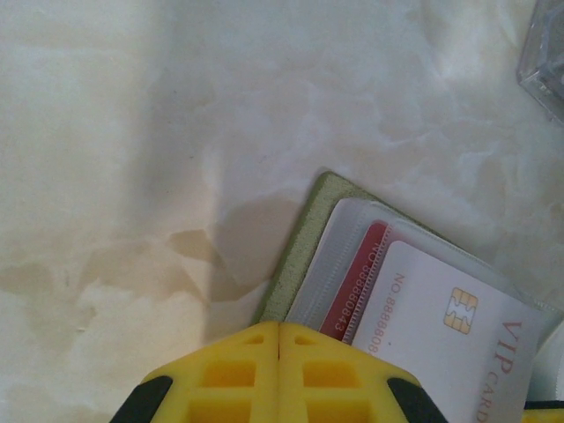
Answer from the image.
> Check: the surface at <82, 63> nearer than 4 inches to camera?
yes
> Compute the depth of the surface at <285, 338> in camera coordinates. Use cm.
It's roughly 8.1 centimeters from the lens.
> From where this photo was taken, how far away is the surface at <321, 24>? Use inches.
Looks like 4.1 inches.
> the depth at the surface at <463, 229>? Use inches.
Roughly 5.3 inches from the viewpoint.
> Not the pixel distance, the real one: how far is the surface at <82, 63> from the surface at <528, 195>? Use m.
Looks like 0.174 meters.
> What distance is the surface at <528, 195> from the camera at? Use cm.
The depth is 15.2 centimeters.
